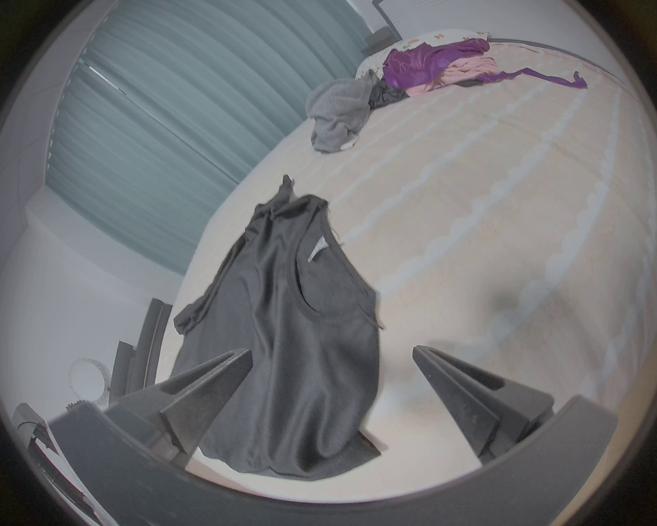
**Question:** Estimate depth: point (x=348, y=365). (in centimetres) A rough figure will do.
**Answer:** 12 cm

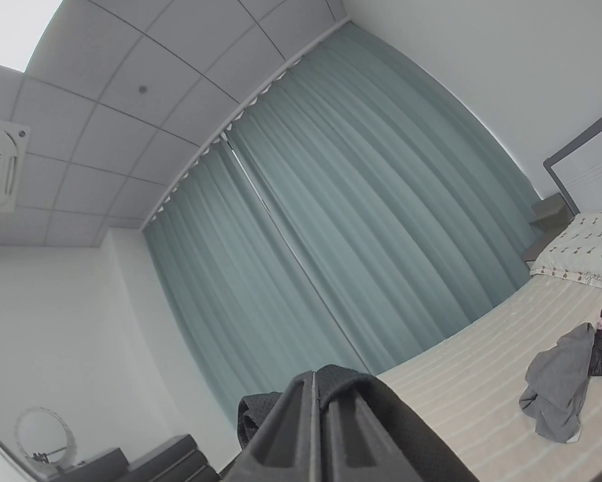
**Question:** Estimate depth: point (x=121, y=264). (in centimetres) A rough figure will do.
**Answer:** 228 cm

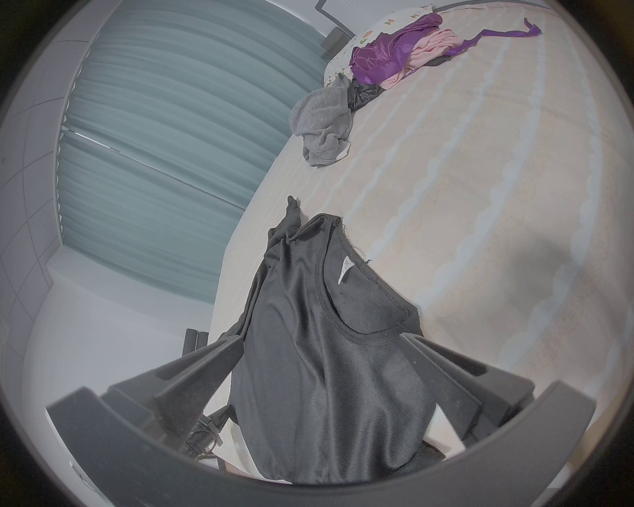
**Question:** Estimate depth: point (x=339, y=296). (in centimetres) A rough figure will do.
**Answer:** 20 cm

